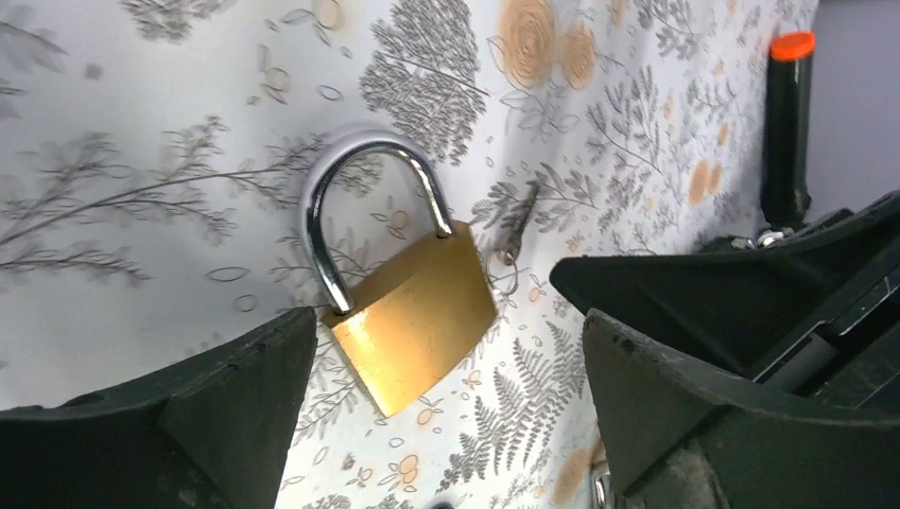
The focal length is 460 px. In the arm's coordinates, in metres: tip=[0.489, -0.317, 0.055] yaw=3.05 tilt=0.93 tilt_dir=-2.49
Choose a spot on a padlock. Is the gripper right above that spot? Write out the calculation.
Padlock: at (414, 318)
Going straight down, the gripper lands at: (405, 299)
Gap right in the image ≈ 0.004 m
Gap up in the image ≈ -0.009 m
Image right, in the arm's axes = (cos(yaw), sin(yaw)) = (cos(3.05), sin(3.05)) = (-0.996, 0.091)
Image up, in the arm's axes = (-sin(yaw), cos(yaw)) = (-0.091, -0.996)
Move = gap right × image right + gap up × image up = 0.004 × (-0.996, 0.091) + (-0.009) × (-0.091, -0.996) = (-0.003, 0.009) m
Target = tip + move = (0.489, -0.317) + (-0.003, 0.009) = (0.486, -0.308) m
Distance to move = √((-0.003)² + 0.009²) = 0.009 m
Lined up (within 0.02 m)? 0.009 < 0.02, so yes
